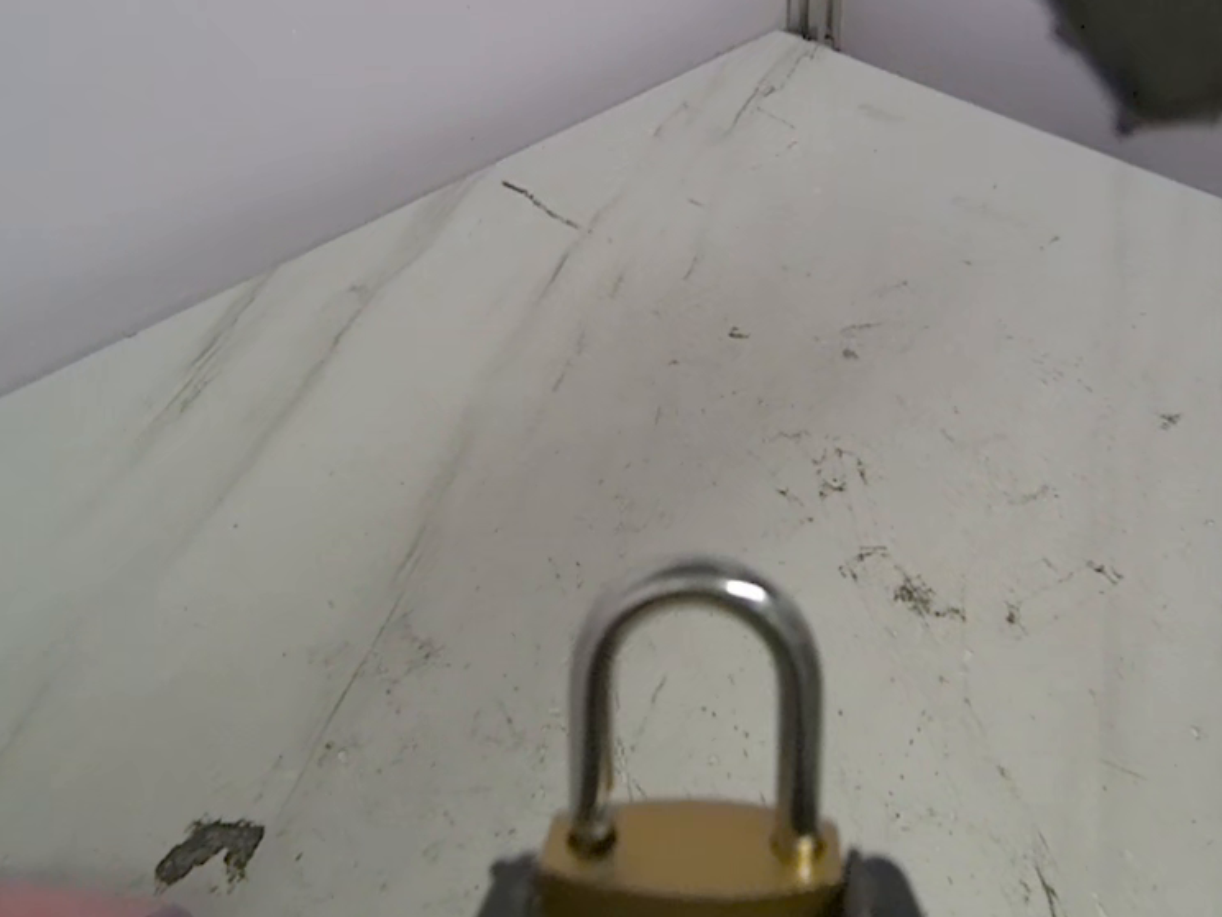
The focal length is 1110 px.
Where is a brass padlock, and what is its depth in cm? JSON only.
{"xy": [693, 894], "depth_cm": 8.8}
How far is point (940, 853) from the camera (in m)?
0.345
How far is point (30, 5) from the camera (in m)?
0.495
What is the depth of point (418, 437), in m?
0.496
